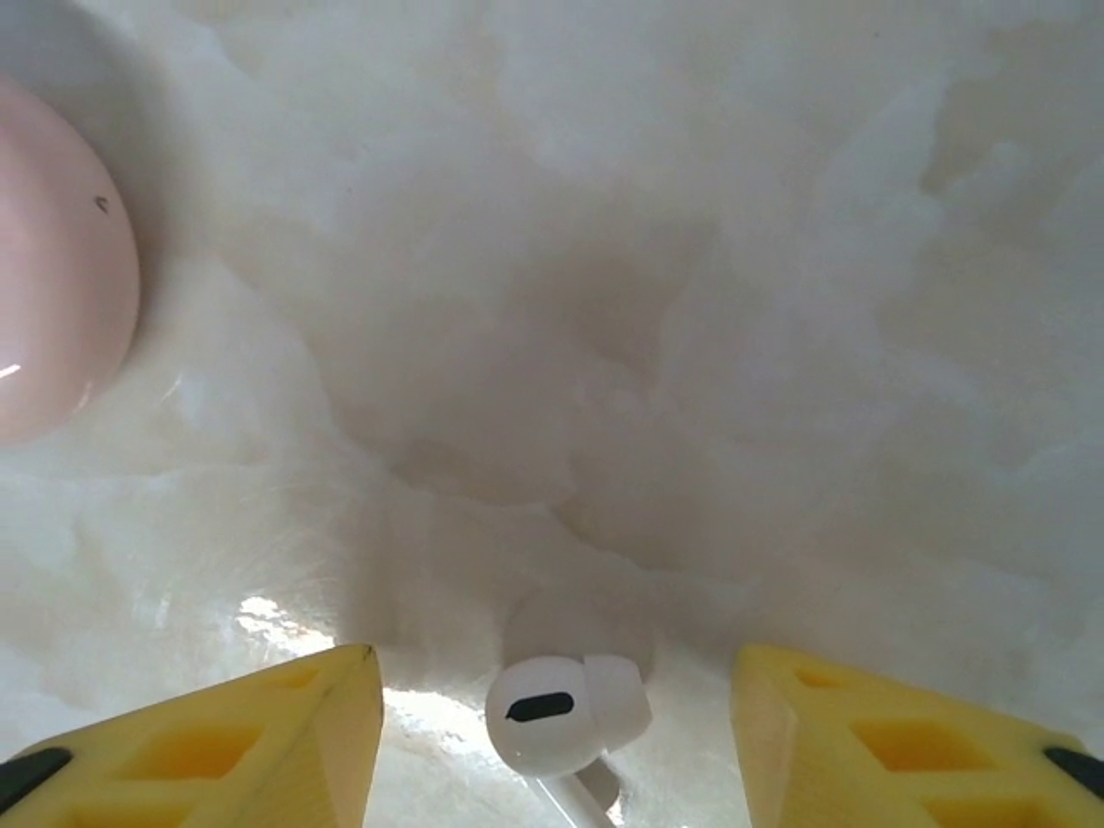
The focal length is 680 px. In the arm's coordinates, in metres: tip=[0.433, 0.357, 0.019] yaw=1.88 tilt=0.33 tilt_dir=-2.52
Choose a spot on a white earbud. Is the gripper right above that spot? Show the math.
White earbud: pixel (561, 708)
Spot straight below the gripper: (557, 677)
Offset right in the image ≈ 0.002 m
Offset up in the image ≈ -0.001 m
Image right, in the arm's axes = (cos(yaw), sin(yaw)) = (cos(1.88), sin(1.88)) = (-0.304, 0.953)
Image up, in the arm's axes = (-sin(yaw), cos(yaw)) = (-0.953, -0.304)
Move = offset right × image right + offset up × image up = 0.002 × (-0.304, 0.953) + (-0.001) × (-0.953, -0.304) = (0.000, 0.002) m
Goal = tip + move = (0.433, 0.357) + (0.000, 0.002) = (0.433, 0.359) m
Length of the move = √(0.000² + 0.002²) = 0.002 m
Lined up (within 0.02 m)? 0.002 < 0.02, so yes
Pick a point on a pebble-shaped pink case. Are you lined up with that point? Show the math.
Pebble-shaped pink case: pixel (52, 259)
Spot straight below the gripper: (557, 677)
Offset right in the image ≈ -0.058 m
Offset up in the image ≈ 0.056 m
Image right, in the arm's axes = (cos(yaw), sin(yaw)) = (cos(1.88), sin(1.88)) = (-0.304, 0.953)
Image up, in the arm's axes = (-sin(yaw), cos(yaw)) = (-0.953, -0.304)
Move = offset right × image right + offset up × image up = -0.058 × (-0.304, 0.953) + 0.056 × (-0.953, -0.304) = (-0.036, -0.072) m
Goal = tip + move = (0.433, 0.357) + (-0.036, -0.072) = (0.397, 0.285) m
Length of the move = √((-0.036)² + (-0.072)²) = 0.080 m
Lined up (within 0.02 m)? 0.080 ≥ 0.02, so no
